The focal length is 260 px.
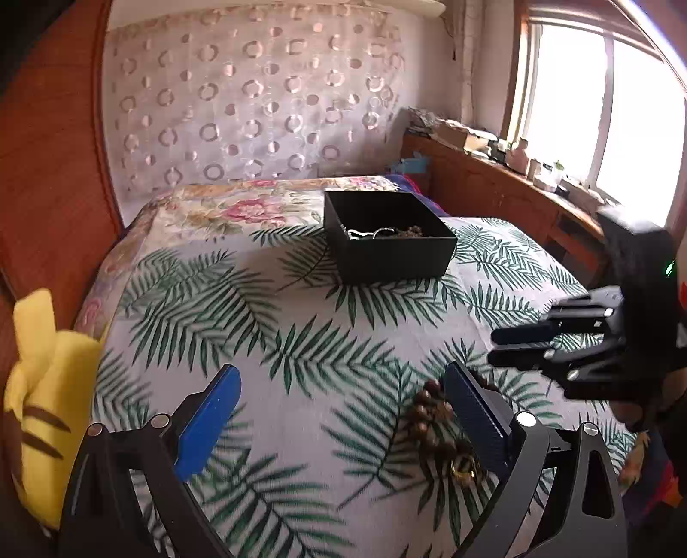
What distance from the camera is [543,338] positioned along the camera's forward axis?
0.17 metres

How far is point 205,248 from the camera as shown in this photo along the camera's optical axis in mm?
313

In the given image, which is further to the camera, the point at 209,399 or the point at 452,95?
the point at 452,95

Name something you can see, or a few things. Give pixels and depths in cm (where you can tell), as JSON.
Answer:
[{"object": "brown bead bracelet", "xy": [432, 419]}, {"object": "palm-leaf bedspread", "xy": [301, 326], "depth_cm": 23.1}, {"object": "patterned curtain", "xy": [258, 107], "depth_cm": 149.8}, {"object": "cluttered wooden ledge", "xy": [494, 172], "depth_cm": 128.0}, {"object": "yellow plush toy", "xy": [43, 408]}, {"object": "black box", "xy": [389, 253], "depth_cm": 25.9}]

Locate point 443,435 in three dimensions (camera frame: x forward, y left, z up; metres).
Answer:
(0.162, -0.073, -0.105)

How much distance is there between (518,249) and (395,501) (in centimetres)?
43.5

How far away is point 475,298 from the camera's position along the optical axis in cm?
28.0

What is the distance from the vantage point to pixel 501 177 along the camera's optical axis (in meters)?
1.25

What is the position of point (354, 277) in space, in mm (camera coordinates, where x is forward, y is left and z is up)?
(272, -12, 15)

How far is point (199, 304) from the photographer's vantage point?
23.9 centimetres

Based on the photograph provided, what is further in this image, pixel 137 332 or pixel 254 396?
pixel 137 332

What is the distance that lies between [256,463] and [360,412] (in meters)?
0.08

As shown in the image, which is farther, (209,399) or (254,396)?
(254,396)

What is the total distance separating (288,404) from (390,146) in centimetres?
231.3

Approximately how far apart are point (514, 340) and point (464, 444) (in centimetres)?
9.2

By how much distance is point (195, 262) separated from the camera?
29.0 centimetres

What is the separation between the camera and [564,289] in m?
0.31

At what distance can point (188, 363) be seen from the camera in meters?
0.19
